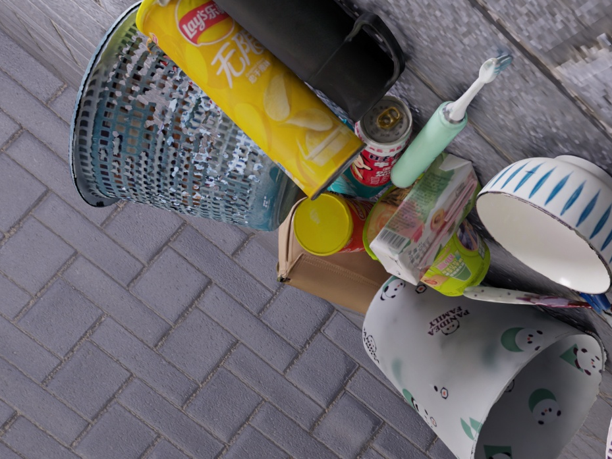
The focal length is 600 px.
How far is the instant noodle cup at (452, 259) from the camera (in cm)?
68.7
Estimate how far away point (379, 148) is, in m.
0.58
